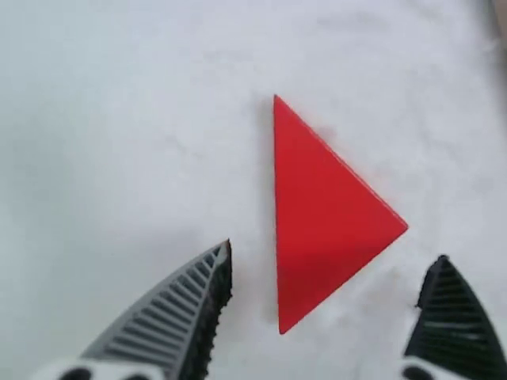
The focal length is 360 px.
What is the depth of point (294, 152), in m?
0.132
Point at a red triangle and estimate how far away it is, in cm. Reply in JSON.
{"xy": [318, 221], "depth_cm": 13.6}
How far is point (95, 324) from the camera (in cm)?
17.0
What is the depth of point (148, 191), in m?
0.149
